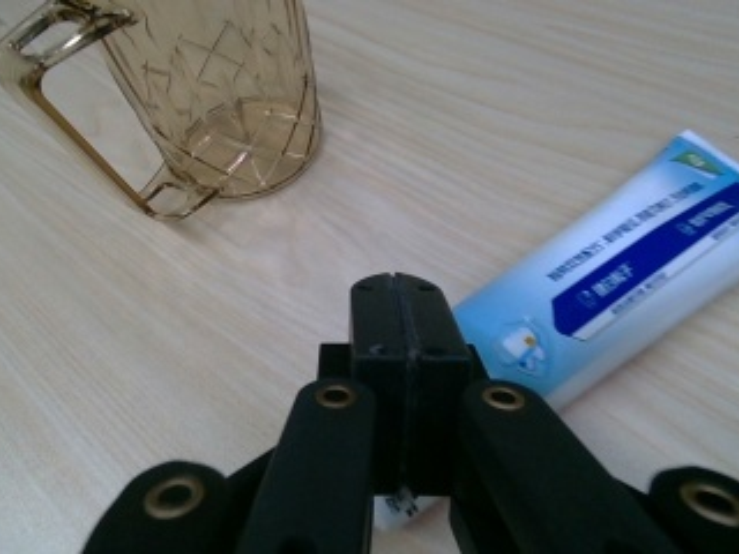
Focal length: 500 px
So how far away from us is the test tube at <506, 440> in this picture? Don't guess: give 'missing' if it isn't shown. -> missing
